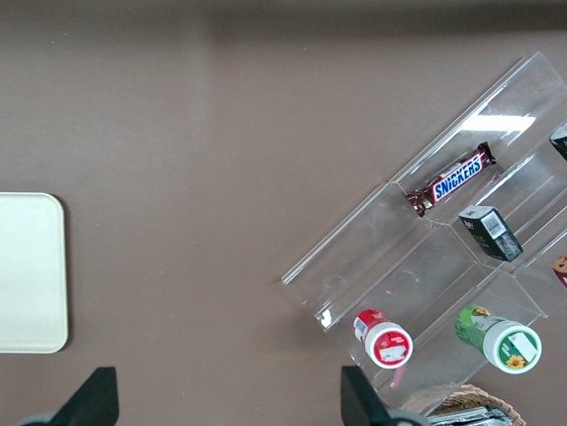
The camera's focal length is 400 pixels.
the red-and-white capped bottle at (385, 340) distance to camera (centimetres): 44
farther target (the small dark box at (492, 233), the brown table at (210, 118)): brown table
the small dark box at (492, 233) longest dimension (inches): 3
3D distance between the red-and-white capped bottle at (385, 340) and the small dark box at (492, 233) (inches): 7
